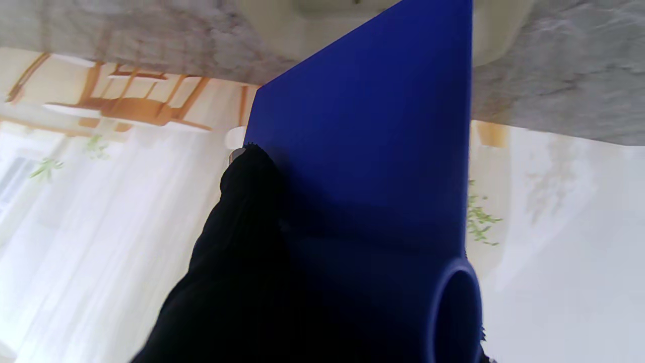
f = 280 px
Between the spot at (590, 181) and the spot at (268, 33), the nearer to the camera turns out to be the spot at (268, 33).
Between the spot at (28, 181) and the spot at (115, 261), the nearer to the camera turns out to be the spot at (115, 261).
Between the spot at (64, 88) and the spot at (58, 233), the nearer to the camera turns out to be the spot at (58, 233).
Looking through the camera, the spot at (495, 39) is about 224 millimeters away.
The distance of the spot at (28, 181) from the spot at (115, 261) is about 282 millimeters.
